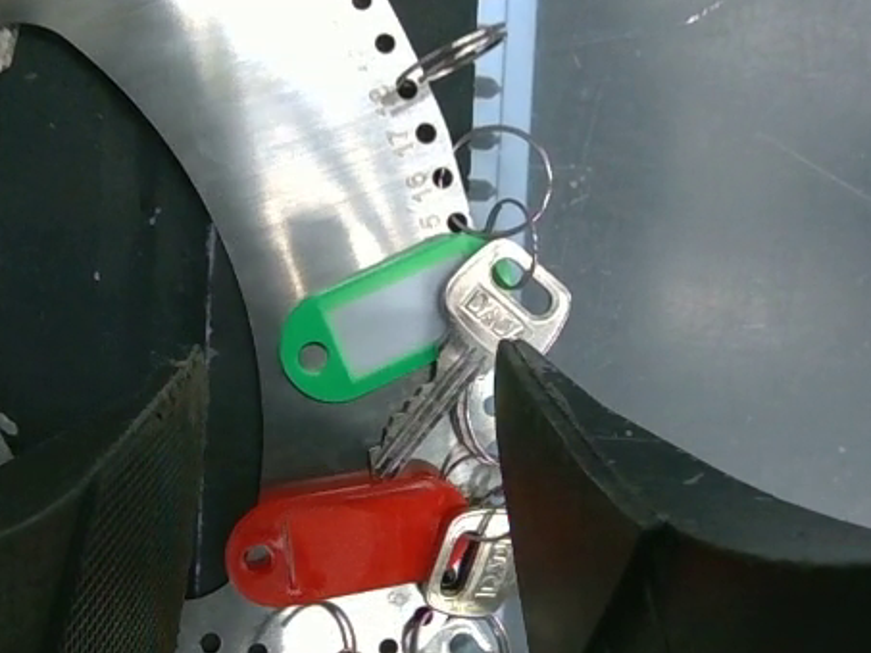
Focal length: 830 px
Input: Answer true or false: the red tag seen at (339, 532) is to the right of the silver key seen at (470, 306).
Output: False.
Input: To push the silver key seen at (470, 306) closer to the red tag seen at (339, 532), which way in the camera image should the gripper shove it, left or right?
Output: Left.
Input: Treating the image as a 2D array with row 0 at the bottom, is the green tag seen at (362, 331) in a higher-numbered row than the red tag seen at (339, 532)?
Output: Yes.
